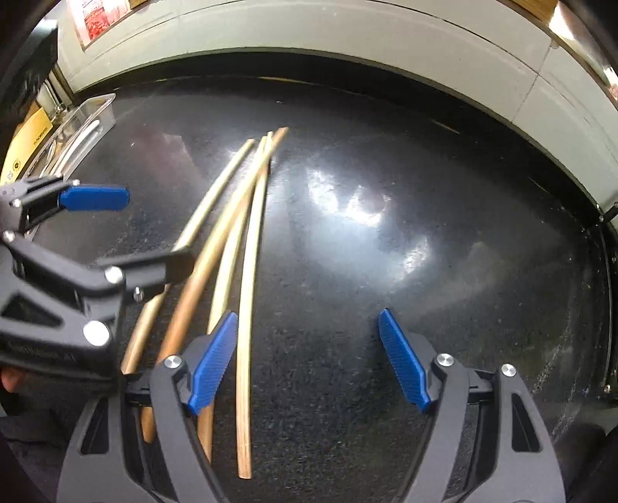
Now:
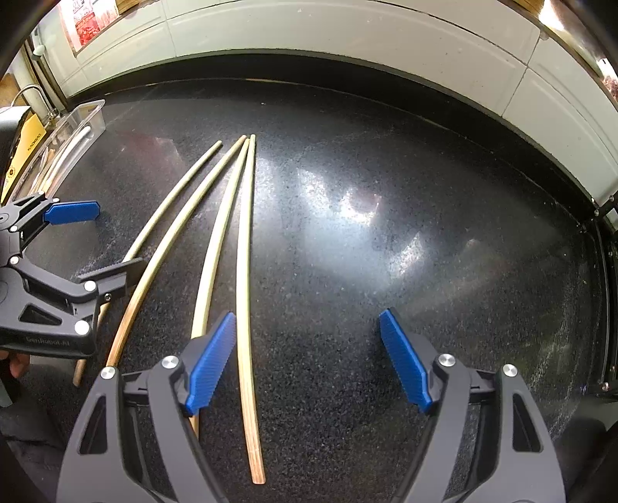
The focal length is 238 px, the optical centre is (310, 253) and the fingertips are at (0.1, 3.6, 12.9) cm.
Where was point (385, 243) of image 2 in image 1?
[390, 244]
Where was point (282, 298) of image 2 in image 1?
[285, 298]
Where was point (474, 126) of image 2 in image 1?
[485, 131]
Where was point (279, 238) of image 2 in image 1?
[287, 237]
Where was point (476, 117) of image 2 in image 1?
[487, 122]
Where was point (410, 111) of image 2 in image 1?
[423, 114]
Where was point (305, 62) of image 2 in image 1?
[319, 62]
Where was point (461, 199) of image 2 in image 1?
[469, 202]
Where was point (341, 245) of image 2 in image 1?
[347, 245]
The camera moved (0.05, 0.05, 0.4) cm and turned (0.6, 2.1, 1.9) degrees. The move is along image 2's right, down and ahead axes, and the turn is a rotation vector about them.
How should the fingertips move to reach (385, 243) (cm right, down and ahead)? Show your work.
Match in image 1: (390, 244)
Lens distortion: small
With the camera's turn undone = (390, 244) rotated by (-0.6, -2.1, -1.9) degrees = (380, 244)
Disparity in x = 380 - 385 = -5 px, too small to triangulate
Estimated depth: about 14.0 cm
Right of the camera: about 4.6 cm
Down from the camera: about -0.6 cm
From the fingertips = (right, down, depth) - fingertips = (4.6, -0.6, 14.0) - (0.1, 3.6, 12.9) = (4.5, -4.2, 1.1) cm
Would closing now pinch that exact spot? no
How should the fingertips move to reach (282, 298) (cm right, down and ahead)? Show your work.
Match in image 1: (285, 298)
Lens distortion: small
With the camera's turn undone = (285, 298) rotated by (-0.6, -2.1, -1.9) degrees = (278, 302)
Disparity in x = 278 - 282 = -4 px, too small to triangulate
Estimated depth: about 12.7 cm
Right of the camera = (x - centre x) * depth / focal length = (282 - 310) * 12.7 / 238 = -1.5 cm
Down from the camera = (y - centre y) * depth / focal length = (298 - 253) * 12.7 / 238 = 2.4 cm
From the fingertips = (right, down, depth) - fingertips = (-1.5, 2.4, 12.7) - (0.1, 3.6, 12.9) = (-1.6, -1.2, -0.2) cm
Would closing now pinch that exact spot? maybe
